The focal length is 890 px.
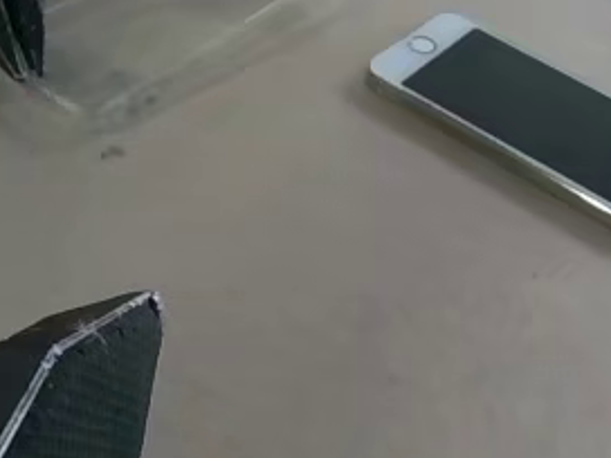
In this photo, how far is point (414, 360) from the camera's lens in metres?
0.236

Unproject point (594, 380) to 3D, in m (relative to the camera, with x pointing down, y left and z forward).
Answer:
(0.041, -0.078, 0.232)

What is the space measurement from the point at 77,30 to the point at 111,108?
0.141 feet

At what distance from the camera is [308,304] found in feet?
0.818

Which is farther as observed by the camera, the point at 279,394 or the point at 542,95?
the point at 542,95

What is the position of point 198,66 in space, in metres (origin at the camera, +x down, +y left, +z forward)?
(-0.057, 0.037, 0.315)

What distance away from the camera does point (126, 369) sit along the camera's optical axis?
9.2cm

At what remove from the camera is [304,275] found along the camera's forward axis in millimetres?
256

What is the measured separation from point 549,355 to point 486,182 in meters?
0.069

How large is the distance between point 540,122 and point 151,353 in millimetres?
224

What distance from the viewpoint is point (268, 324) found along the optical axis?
244mm

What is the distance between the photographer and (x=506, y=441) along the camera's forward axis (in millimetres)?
220

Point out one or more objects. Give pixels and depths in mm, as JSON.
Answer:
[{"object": "phone", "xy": [546, 122], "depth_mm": 297}]

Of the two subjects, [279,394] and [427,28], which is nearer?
[279,394]

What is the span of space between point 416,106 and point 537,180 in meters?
0.049

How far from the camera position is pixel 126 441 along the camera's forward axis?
0.300ft

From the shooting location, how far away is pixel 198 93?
0.306 meters
